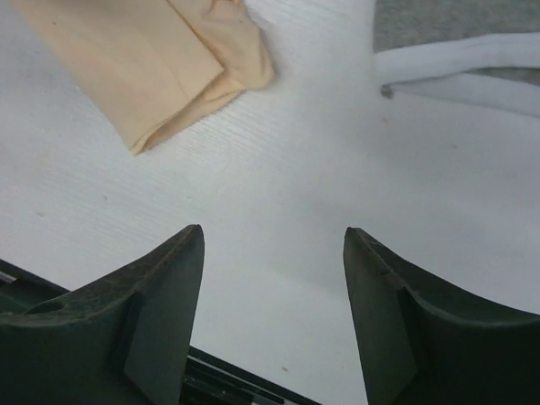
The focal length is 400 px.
Question: If the robot kept only the left half of the image, would the part of the grey garment seen at (443, 3) still be visible?
Answer: no

Question: Does the cream fabric seen at (147, 29) appear somewhere other than right of the photo's centre?
Answer: yes

